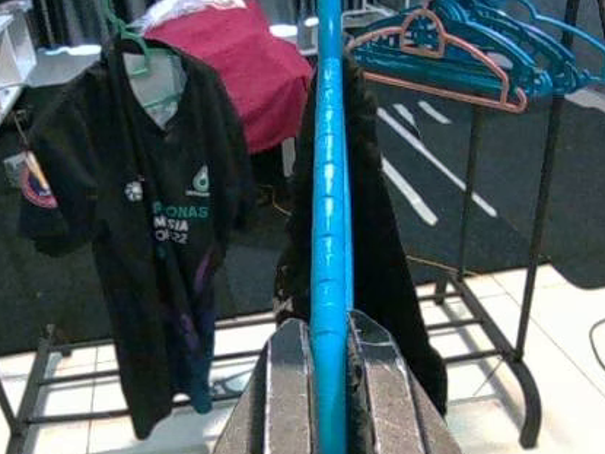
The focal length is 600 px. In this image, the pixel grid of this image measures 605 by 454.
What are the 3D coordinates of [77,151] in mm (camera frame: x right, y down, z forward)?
(-314, -106, 821)

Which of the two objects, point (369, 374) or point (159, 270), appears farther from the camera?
point (159, 270)

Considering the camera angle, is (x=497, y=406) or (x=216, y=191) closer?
(x=216, y=191)

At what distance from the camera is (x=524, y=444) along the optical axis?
1.223 meters

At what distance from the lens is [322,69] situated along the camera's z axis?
0.159 meters

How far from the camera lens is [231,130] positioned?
0.889m

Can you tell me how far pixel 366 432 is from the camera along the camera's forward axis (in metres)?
0.077

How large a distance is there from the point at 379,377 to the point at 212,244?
2.886 ft

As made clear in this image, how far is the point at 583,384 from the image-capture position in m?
1.372

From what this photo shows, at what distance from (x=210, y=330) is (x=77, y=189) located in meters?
0.360

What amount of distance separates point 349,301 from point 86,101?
0.818 m

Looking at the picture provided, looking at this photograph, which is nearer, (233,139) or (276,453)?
(276,453)

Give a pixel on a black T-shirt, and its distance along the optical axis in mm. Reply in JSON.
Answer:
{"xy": [149, 208], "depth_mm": 927}

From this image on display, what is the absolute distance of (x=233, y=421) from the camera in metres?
0.078

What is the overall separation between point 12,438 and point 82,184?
0.562 m

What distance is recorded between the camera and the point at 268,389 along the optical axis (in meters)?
0.081

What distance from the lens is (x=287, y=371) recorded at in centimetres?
8.5

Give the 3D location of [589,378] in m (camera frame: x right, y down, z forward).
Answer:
(0.668, 0.354, 1.386)
